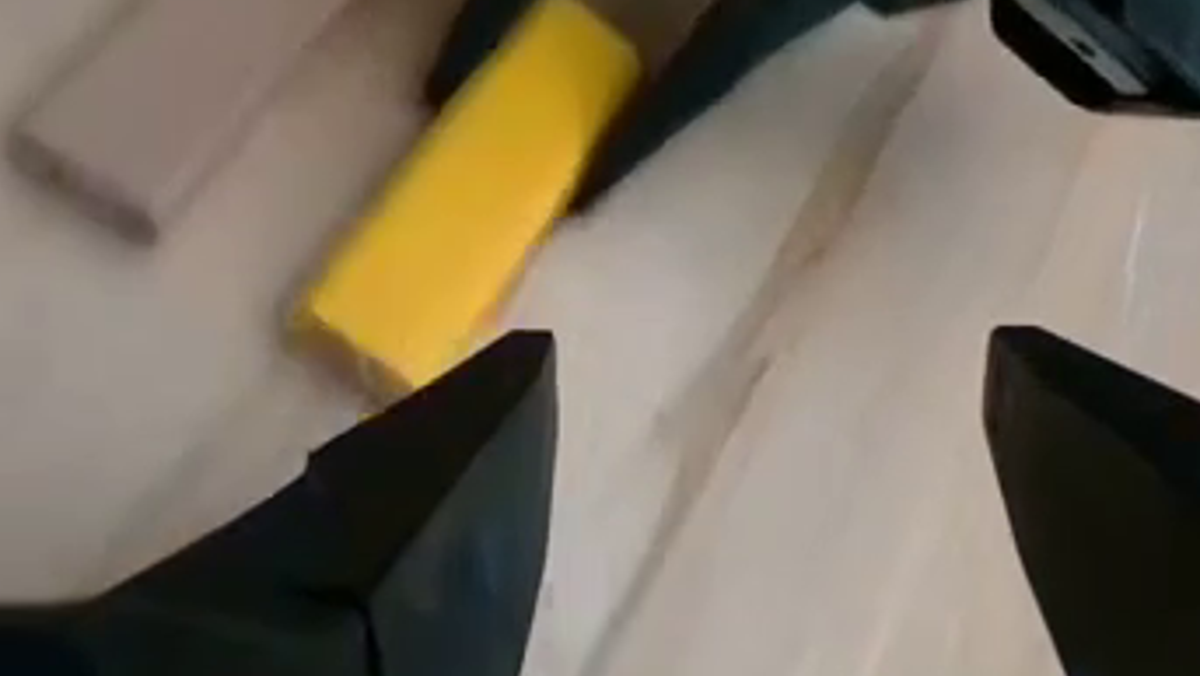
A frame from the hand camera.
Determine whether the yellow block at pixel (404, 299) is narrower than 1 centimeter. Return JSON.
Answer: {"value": false}
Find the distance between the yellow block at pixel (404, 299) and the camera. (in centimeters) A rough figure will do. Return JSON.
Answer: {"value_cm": 17}
